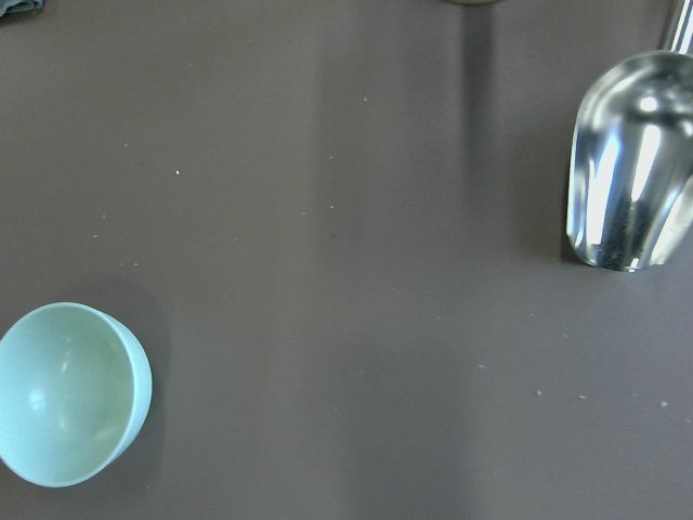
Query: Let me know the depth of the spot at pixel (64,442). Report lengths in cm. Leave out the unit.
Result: 41.3
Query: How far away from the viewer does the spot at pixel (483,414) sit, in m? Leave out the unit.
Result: 0.364
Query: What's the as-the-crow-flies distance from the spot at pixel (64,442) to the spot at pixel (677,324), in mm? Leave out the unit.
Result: 480
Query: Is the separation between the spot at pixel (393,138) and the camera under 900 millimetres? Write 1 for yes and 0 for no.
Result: 1
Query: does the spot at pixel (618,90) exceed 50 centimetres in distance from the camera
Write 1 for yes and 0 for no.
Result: 0
